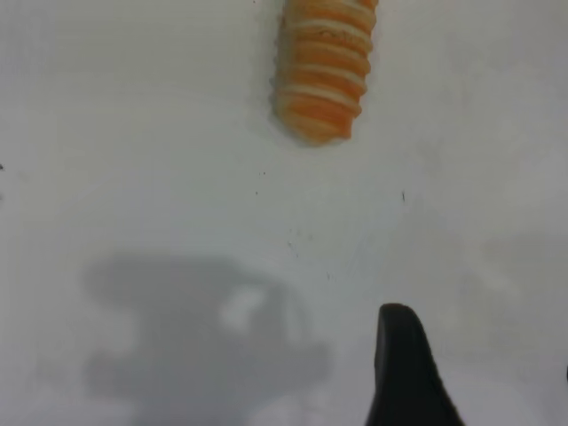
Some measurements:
The depth of the surface at (134,401) is 13.7in.
The surface at (422,287) appears at a camera distance of 15.3in.
The depth of the surface at (19,34) is 14.1in.
The surface at (46,48) sits 14.2in from the camera.
